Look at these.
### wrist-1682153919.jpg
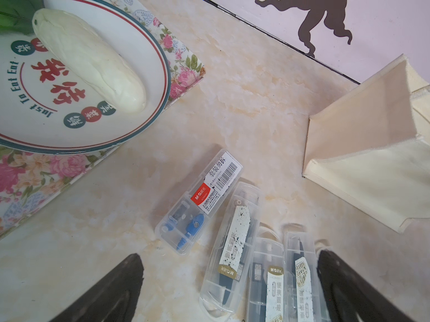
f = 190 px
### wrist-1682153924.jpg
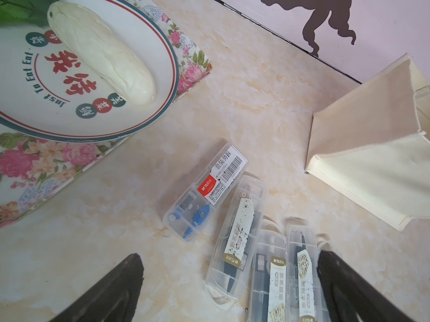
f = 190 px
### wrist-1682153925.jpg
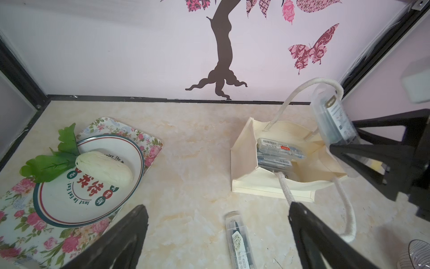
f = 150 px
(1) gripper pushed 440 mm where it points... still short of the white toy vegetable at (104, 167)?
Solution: No.
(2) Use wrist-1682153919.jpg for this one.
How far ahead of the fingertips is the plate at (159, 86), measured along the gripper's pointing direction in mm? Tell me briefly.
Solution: 185 mm in the pointing direction.
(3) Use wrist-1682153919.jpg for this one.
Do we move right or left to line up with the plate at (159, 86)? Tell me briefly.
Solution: Left, no doubt.
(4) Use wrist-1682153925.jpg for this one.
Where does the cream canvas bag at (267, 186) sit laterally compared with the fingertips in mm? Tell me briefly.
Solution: About 127 mm to the right.
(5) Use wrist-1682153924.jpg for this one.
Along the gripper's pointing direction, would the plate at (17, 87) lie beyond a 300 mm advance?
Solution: No.
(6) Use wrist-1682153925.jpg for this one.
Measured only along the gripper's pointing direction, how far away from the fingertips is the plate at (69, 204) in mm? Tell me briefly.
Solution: Approx. 145 mm.
